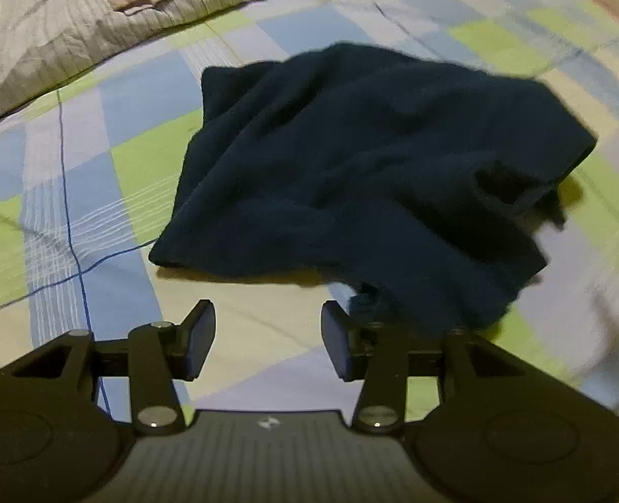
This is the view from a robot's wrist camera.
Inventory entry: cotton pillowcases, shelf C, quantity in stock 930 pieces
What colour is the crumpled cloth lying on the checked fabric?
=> Dark blue
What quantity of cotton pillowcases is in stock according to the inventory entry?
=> 930 pieces
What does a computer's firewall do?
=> It monitors network traffic and blocks connections that its rules don't allow.
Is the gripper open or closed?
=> Open
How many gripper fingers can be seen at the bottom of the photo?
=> Two
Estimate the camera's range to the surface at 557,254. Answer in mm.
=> It's 275 mm away.
